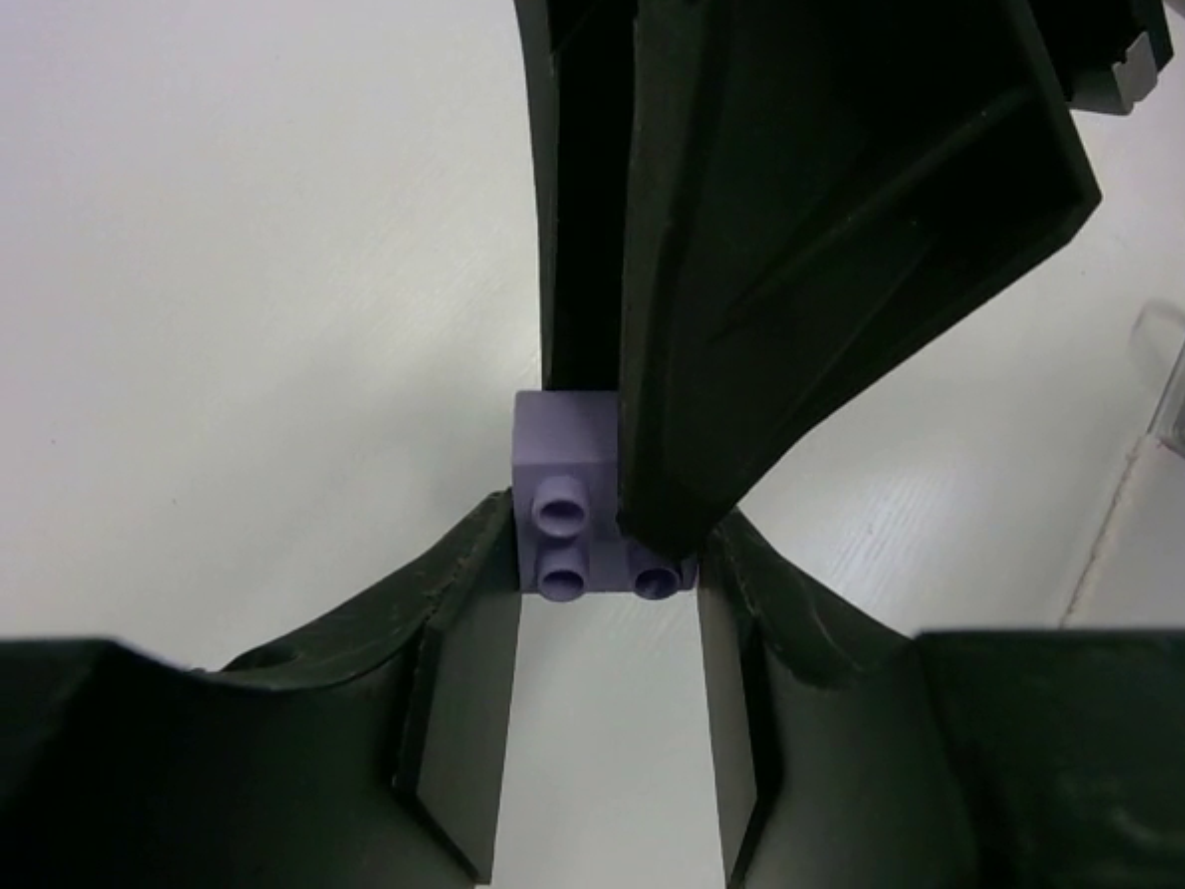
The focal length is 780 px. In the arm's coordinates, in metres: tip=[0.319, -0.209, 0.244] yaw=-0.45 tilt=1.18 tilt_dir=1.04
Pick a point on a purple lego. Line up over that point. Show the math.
Purple lego: pixel (572, 551)
Where the gripper would land: (609, 510)
Gap right in the picture: about -0.009 m
Gap up in the picture: about -0.010 m
Picture right, in the arm's axes = (cos(yaw), sin(yaw)) = (cos(-0.45), sin(-0.45)) = (0.900, -0.435)
Picture up, in the arm's axes = (-sin(yaw), cos(yaw)) = (0.435, 0.900)
Move = gap right * picture right + gap up * picture up = -0.009 * (0.900, -0.435) + (-0.010) * (0.435, 0.900) = (-0.012, -0.005) m
New position = tip + move = (0.319, -0.209) + (-0.012, -0.005) = (0.307, -0.214) m
Distance to move = sqrt((-0.012)^2 + (-0.005)^2) = 0.013 m
Lined up before the move (within 0.02 m)? 0.013 < 0.02, so yes
